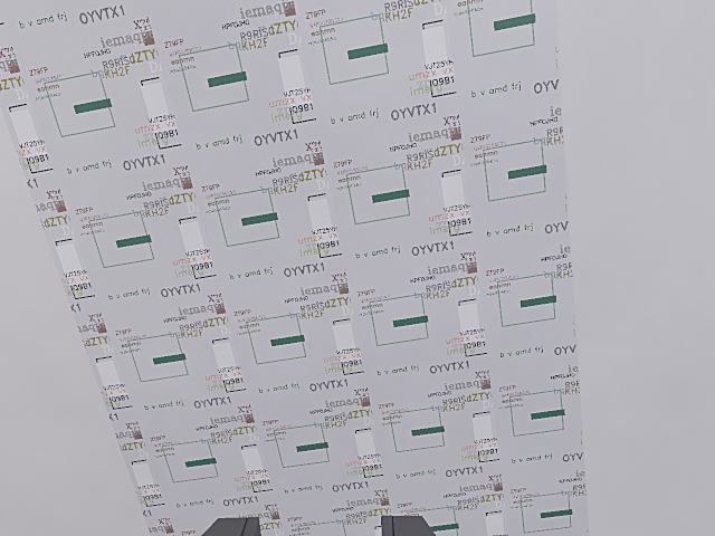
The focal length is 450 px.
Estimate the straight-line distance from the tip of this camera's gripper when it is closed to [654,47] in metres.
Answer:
0.19

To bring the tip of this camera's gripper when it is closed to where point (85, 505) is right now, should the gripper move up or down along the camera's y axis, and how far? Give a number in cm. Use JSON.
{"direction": "down", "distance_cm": 6.7}

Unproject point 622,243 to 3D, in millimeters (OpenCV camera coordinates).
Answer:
(106, -10, 181)

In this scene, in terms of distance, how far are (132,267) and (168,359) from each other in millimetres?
43

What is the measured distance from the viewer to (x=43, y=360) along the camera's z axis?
201 mm

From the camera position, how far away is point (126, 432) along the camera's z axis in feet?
0.68

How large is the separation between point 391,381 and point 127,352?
0.12 metres

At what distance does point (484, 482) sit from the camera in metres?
0.21

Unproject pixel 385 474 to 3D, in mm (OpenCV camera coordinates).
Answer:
(13, 96, 210)

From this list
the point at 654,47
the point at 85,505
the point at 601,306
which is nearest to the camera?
the point at 654,47

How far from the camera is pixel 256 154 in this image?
0.18 m

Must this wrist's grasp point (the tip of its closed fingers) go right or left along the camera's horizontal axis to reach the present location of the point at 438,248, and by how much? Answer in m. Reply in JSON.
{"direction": "right", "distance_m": 0.040}

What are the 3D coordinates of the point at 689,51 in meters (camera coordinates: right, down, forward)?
(0.120, -0.078, 0.163)

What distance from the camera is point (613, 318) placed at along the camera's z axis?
0.619ft

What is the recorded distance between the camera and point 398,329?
0.631ft

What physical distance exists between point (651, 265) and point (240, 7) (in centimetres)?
18.7

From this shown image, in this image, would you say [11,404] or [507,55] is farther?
[11,404]

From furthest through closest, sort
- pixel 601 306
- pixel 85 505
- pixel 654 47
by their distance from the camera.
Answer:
pixel 85 505
pixel 601 306
pixel 654 47

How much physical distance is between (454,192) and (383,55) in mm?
57

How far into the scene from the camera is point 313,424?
0.20 metres

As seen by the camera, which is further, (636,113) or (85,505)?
(85,505)

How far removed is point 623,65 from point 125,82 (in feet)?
0.61

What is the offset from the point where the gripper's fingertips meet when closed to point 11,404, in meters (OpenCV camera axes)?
(-0.151, 0.014, 0.122)

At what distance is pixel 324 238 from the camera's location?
18.3 centimetres

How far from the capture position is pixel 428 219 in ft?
0.59

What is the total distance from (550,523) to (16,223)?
272 millimetres
